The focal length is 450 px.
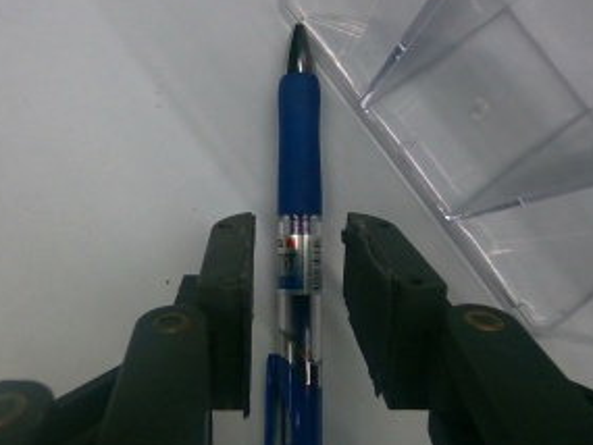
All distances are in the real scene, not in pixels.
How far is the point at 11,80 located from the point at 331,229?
10.0cm

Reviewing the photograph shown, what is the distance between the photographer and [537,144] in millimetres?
139

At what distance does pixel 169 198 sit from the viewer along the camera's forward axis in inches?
4.85

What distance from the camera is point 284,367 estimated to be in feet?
0.317

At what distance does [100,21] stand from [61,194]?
52 millimetres

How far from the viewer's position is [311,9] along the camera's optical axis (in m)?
0.135

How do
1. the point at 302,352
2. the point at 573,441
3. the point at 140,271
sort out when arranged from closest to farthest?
the point at 573,441, the point at 302,352, the point at 140,271

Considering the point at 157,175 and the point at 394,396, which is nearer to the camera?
the point at 394,396

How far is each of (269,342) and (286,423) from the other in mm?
18

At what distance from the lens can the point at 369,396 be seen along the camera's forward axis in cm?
12.5

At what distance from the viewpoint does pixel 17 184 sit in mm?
118

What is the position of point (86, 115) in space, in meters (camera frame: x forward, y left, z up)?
(0.123, 0.059, 0.030)

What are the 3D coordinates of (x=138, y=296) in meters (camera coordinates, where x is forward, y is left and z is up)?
(0.119, 0.043, -0.020)

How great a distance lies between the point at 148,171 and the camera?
12.3cm

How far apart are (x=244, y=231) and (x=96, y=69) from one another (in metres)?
0.074

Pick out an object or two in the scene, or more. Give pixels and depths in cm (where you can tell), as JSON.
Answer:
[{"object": "blue pen", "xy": [298, 132], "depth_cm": 10.0}, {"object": "clear plastic box", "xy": [535, 132]}]

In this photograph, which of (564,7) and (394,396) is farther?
(564,7)

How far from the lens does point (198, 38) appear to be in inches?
5.11
